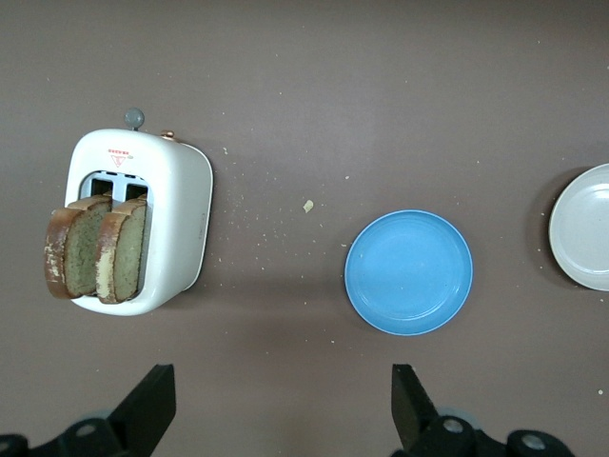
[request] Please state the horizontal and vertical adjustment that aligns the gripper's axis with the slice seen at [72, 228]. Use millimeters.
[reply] Left: 226 mm, then up: 48 mm.
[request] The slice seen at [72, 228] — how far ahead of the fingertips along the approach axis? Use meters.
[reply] About 0.208 m.
